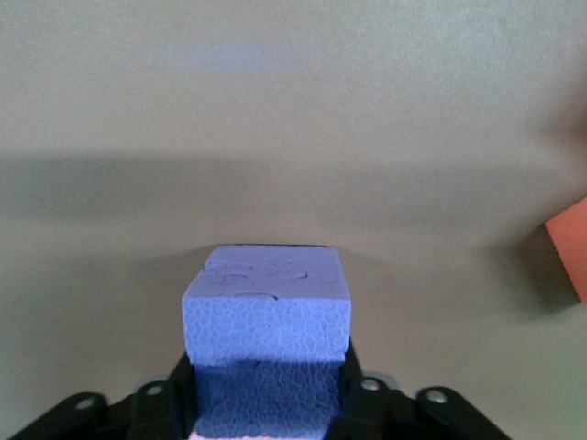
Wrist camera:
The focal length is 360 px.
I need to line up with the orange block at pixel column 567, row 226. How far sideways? Around 140 mm right.
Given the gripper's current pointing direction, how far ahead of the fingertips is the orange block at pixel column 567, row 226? 9 mm more.
